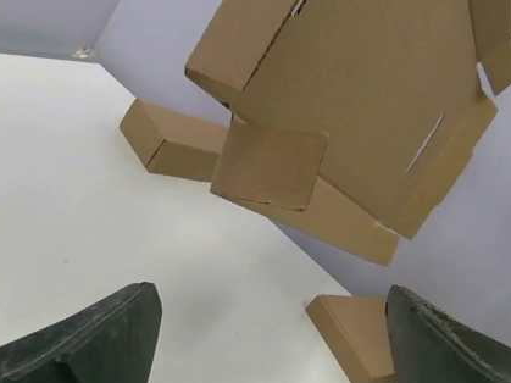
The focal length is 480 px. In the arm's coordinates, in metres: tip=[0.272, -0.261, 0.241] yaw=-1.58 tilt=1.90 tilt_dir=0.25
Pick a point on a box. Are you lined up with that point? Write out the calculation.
Box: pixel (372, 88)
Going straight down, the gripper lands: below the image
Offset right in the image ≈ 0.025 m
Offset up in the image ≈ 0.171 m
Image right, in the arm's axes = (cos(yaw), sin(yaw)) = (cos(-1.58), sin(-1.58)) = (-0.009, -1.000)
Image up, in the arm's axes = (-sin(yaw), cos(yaw)) = (1.000, -0.009)
Move = offset right × image right + offset up × image up = 0.025 × (-0.009, -1.000) + 0.171 × (1.000, -0.009) = (0.171, -0.027) m
Target = tip + move = (0.272, -0.261) + (0.171, -0.027) = (0.443, -0.288) m
Distance to move = √(0.171² + (-0.027)²) = 0.173 m
Lined up (within 0.02 m)? 0.173 ≥ 0.02, so no
